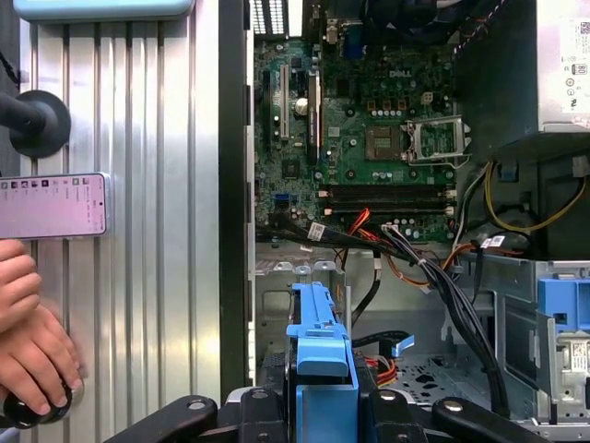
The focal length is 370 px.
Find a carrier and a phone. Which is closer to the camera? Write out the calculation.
Carrier: pixel (322, 346), depth ~ 12.2 cm
Phone: pixel (51, 206), depth ~ 44.5 cm
Depths: 12.2 < 44.5
Closer: carrier
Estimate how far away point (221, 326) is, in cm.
27.7
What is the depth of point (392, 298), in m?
0.452
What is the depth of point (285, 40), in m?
0.441
